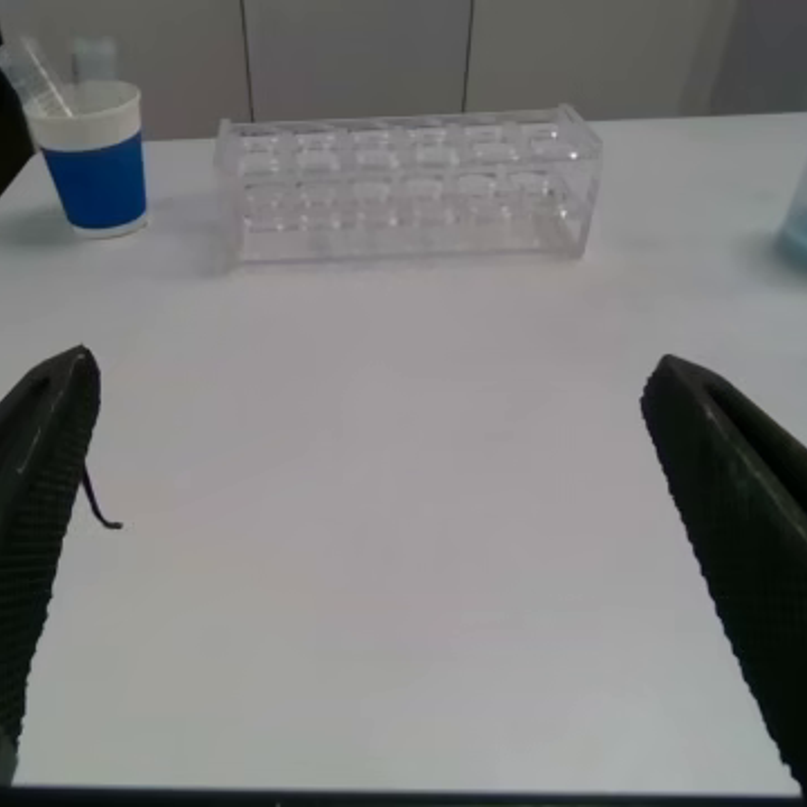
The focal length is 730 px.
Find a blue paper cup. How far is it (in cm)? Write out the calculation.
Position in the image: (88, 144)
Opposite edges: (82, 84), (91, 236)
Size in pixels = sqrt((91 - 82)^2 + (236 - 84)^2) = 152 px
True size ≈ 10.5 cm
Depth = focal length * true size / size in pixels = 730 * 10.5 / 152 = 50.4 cm
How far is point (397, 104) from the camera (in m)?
1.33
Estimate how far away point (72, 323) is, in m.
0.44
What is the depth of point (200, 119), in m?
1.33
